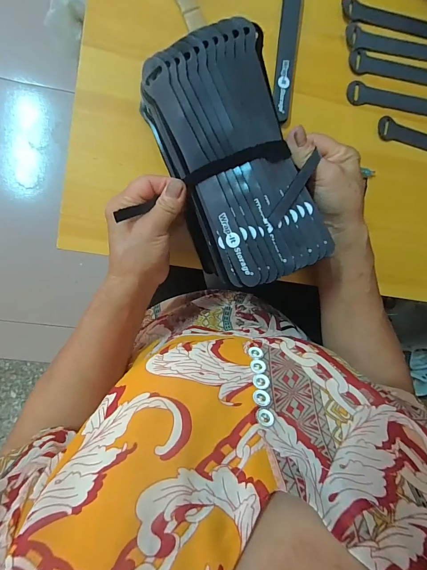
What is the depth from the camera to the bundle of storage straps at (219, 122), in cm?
26.1
